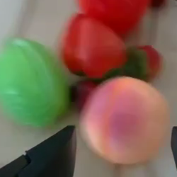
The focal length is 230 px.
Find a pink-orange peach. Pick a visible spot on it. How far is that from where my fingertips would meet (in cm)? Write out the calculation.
Where the fingertips would meet: at (125, 136), depth ≈ 11.0 cm
Pink-orange peach: at (124, 128), depth ≈ 12.8 cm
Ahead = object depth - fingertip depth = 12.8 - 11.0 = 1.8 cm
Right of the fingertips ≈ 0.2 cm
Down from the fingertips ≈ -0.1 cm
Straight-line distance = √(ahead² + right² + down²) = √(1.8² + 0.2² + (-0.1)²) = 1.8 cm
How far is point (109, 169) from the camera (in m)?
0.16
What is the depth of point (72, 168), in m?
0.10
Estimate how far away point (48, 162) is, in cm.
6.9
